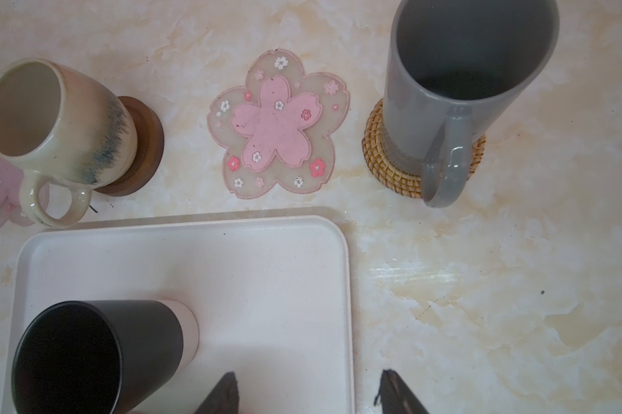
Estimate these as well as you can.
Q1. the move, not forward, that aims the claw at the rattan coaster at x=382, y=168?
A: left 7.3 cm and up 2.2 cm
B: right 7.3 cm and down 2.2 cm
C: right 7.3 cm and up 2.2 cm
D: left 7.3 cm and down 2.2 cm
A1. C

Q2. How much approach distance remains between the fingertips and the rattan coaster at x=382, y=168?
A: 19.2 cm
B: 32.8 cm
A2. A

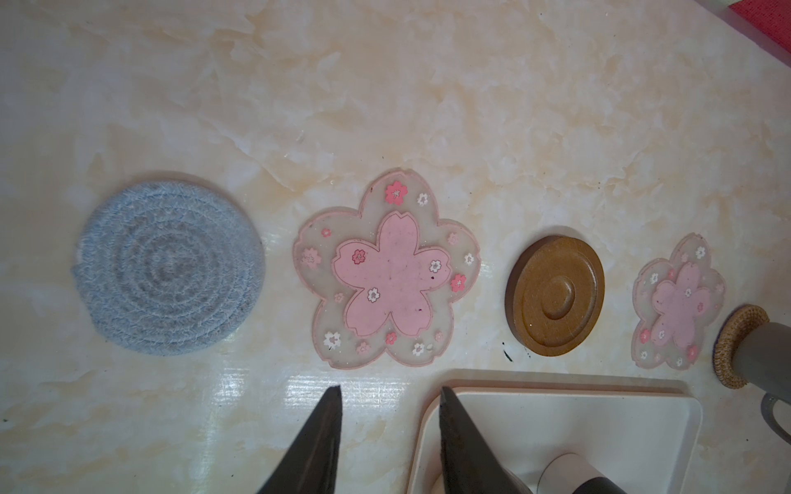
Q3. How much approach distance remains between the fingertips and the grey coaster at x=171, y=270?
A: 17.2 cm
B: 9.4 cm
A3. B

